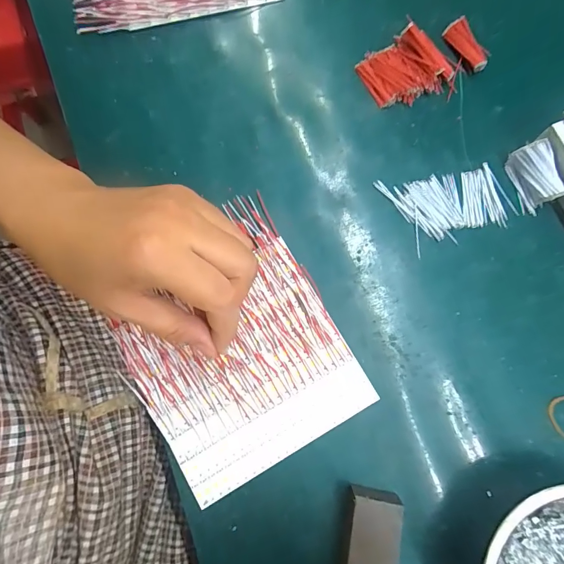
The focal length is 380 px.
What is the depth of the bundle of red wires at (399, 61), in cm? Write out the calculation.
Opposite edges: (372, 97), (438, 48)
Physical span ≈ 6.8 cm
Apparent span = √((438 − 372)² + (97 − 48)²) = 82 px
Depth = focal length × physical span / apparent span = 380 × 6.8 / 82 = 31.5 cm
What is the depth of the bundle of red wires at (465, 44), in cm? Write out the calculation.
Opposite edges: (451, 22), (481, 70)
Physical span ≈ 4.8 cm
Apparent span = √((481 − 451)² + (70 − 22)²) = 57 px
Depth = focal length × physical span / apparent span = 380 × 4.8 / 57 = 32.0 cm
